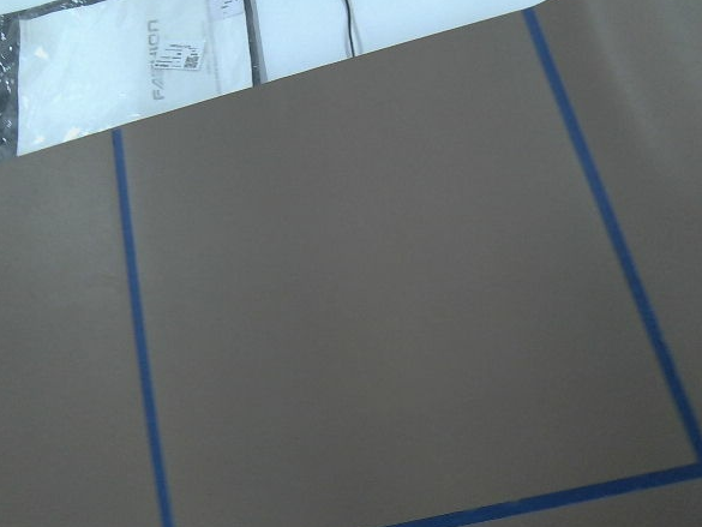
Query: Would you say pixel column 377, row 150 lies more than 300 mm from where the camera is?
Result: Yes.
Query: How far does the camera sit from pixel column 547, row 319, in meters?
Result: Close to 0.427 m.
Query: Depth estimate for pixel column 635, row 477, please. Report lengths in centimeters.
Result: Around 38.9 cm.
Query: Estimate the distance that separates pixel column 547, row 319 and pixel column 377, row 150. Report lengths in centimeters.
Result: Looks like 20.0 cm.
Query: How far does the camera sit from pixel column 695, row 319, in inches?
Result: Pixel column 695, row 319 sits about 16.3 in away.
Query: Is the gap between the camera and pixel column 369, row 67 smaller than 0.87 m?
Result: Yes.
